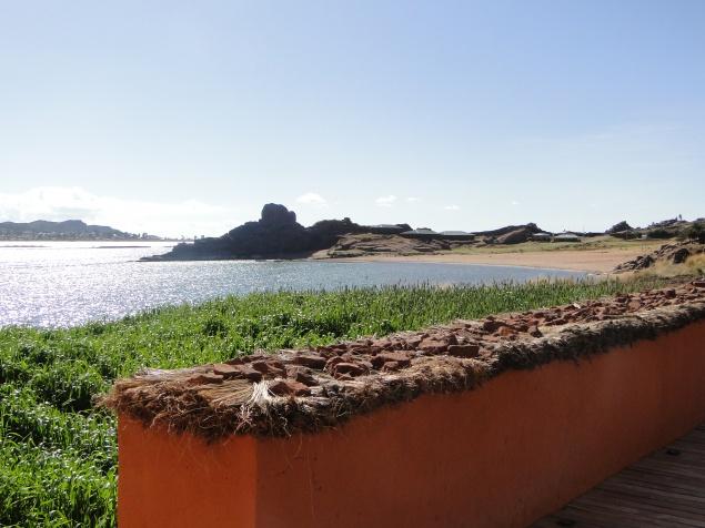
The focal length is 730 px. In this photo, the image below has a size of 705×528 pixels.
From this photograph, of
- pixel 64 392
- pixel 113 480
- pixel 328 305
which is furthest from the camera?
pixel 328 305

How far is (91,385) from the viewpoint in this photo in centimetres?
841

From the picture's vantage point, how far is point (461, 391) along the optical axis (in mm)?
3141

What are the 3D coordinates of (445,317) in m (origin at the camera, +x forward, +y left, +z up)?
(13.84, -1.78, -1.03)

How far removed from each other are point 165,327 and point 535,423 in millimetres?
10293

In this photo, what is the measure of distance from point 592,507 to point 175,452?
2.56 metres

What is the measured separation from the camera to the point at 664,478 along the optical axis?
4531 millimetres

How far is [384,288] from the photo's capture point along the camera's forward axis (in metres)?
21.8

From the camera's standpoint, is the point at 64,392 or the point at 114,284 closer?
the point at 64,392

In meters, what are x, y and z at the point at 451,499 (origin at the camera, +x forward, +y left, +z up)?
(3.17, -0.43, -1.03)

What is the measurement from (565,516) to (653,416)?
1514mm

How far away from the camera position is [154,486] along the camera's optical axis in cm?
259

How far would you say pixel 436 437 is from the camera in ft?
9.99

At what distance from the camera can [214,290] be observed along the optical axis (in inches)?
1777

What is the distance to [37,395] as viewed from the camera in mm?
8242

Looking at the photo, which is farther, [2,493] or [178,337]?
[178,337]

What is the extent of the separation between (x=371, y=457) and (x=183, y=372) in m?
0.81

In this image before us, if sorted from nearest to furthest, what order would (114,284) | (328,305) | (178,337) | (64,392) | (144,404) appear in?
1. (144,404)
2. (64,392)
3. (178,337)
4. (328,305)
5. (114,284)

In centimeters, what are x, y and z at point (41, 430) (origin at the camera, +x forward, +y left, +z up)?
(673, 288, -155)

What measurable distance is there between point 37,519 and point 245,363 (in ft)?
7.84

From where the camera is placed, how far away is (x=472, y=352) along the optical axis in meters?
3.42

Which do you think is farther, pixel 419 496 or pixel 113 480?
pixel 113 480

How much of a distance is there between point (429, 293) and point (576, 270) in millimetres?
36820
